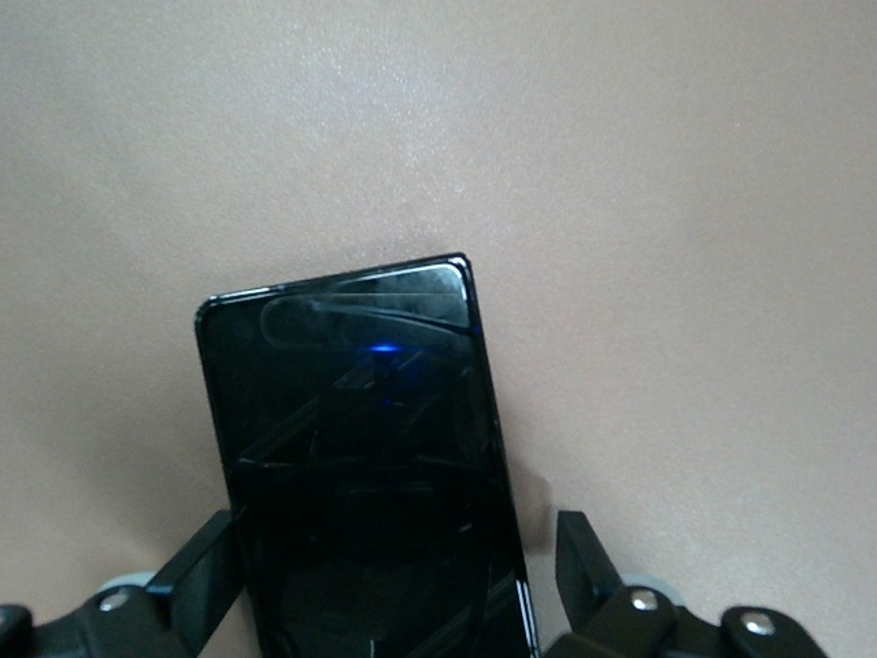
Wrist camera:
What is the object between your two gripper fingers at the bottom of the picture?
It looks like a black smartphone with a shiny, reflective surface.
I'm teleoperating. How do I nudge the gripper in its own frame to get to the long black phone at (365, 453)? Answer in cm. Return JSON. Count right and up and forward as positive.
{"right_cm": -1, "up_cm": 3, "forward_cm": -3}
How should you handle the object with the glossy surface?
Grip it gently by its side edges so that you don't scratch or crack the glossy surface.
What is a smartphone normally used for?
It is normally used for making calls, sending messages and running apps.
